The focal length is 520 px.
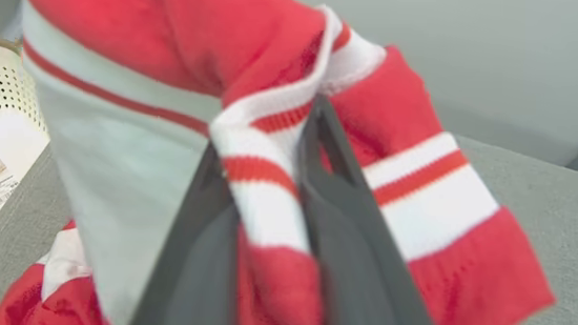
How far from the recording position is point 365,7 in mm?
686

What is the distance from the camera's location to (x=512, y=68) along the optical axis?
0.696 metres

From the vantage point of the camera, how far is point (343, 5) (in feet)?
2.270

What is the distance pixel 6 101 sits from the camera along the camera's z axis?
0.814m

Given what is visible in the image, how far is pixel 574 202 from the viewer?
45.0cm
